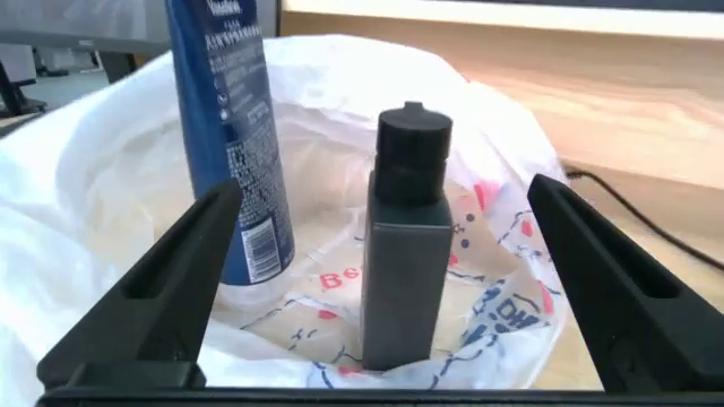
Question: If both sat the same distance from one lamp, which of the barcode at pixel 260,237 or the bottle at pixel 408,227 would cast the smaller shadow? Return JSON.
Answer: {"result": "the barcode"}

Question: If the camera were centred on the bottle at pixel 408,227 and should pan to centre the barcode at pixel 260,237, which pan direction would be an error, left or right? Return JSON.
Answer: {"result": "right"}

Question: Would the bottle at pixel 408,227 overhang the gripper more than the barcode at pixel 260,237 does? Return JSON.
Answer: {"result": "yes"}

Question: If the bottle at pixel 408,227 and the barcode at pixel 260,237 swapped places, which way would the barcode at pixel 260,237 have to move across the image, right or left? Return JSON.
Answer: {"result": "right"}

